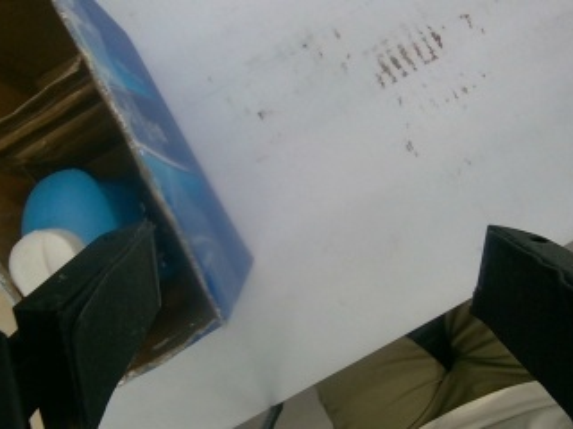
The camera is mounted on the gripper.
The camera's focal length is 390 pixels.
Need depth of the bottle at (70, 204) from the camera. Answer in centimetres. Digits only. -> 20.0
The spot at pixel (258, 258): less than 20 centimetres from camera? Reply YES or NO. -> NO
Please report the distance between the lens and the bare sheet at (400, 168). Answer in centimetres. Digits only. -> 37.7
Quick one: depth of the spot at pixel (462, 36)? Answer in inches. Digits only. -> 14.5
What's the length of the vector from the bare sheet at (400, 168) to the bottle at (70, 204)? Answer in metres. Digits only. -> 0.287
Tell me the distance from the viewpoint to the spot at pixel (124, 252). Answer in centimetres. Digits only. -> 8.1
